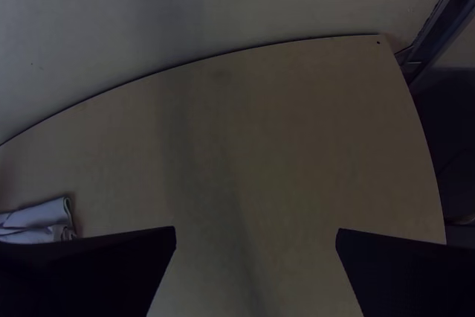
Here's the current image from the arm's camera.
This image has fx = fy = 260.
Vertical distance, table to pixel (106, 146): 0 millimetres.
